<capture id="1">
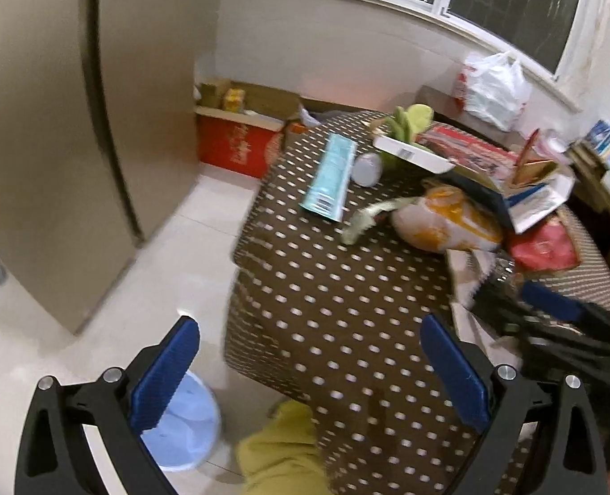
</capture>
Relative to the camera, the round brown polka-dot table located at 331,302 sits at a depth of 0.164 meters.
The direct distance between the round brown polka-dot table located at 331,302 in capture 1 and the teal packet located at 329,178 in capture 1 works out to 0.118 meters.
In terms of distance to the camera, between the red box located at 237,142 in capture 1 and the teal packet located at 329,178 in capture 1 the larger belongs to the red box.
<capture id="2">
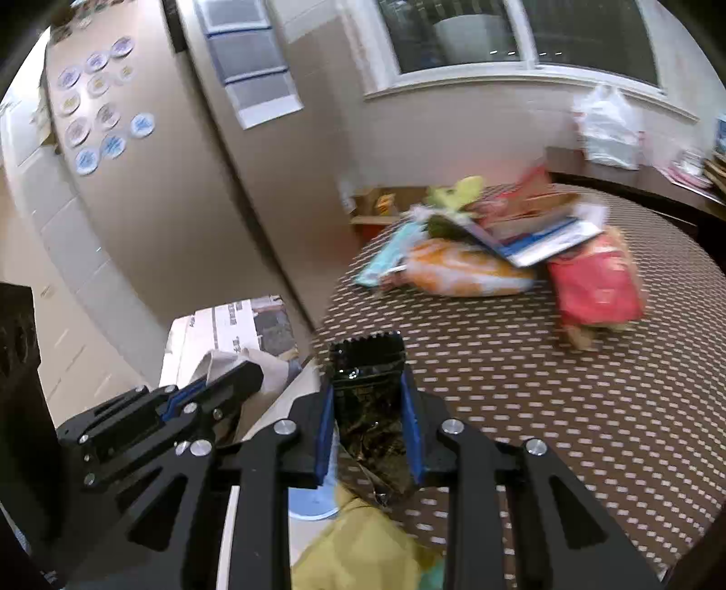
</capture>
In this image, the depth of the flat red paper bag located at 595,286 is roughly 0.159 meters.
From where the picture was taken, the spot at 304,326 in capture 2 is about 1.123 meters away.
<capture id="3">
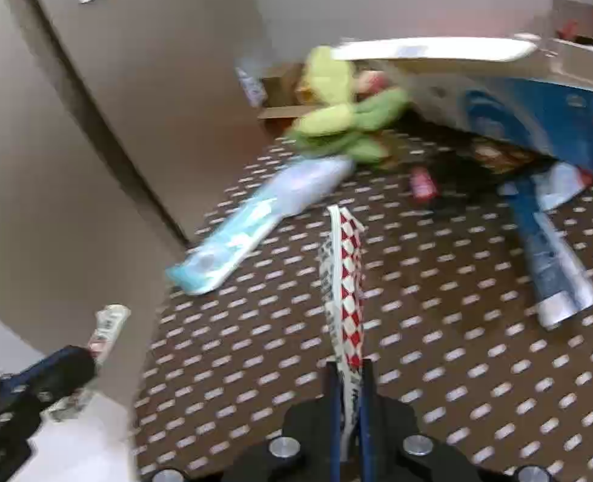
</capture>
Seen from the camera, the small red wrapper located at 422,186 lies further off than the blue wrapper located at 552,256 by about 0.058 meters.
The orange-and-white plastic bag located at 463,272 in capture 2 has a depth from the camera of 0.219 meters.
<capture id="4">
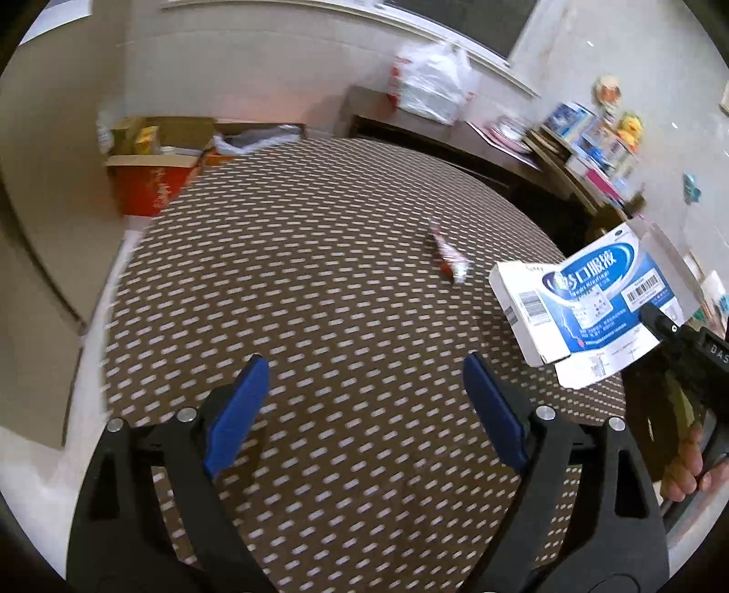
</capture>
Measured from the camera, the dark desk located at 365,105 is 0.707 meters away.
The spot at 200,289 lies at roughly 0.159 meters from the camera.
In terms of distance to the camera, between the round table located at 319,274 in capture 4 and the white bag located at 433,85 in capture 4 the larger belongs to the white bag.
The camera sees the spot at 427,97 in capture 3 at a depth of 0.189 meters.
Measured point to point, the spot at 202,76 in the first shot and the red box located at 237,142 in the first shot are 0.433 meters apart.
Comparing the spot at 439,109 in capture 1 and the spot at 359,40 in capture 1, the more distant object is the spot at 359,40 in capture 1.
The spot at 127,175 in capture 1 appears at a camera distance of 0.702 meters.
